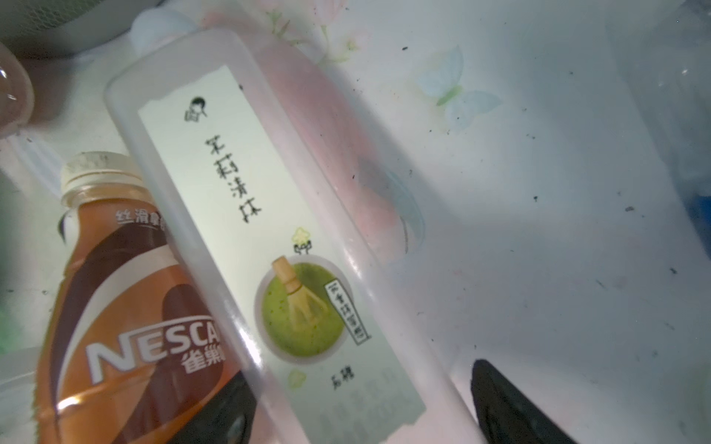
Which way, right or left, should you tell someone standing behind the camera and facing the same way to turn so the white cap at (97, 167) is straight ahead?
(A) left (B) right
A
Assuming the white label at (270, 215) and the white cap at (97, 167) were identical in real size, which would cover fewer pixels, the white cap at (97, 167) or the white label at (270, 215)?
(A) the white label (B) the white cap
B
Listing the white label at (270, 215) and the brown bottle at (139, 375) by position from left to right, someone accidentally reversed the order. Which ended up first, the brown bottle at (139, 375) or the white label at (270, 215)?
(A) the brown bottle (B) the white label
B
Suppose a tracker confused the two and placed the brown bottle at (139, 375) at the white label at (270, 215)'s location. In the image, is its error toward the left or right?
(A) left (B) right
B
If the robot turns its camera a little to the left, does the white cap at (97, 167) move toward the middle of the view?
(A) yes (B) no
A
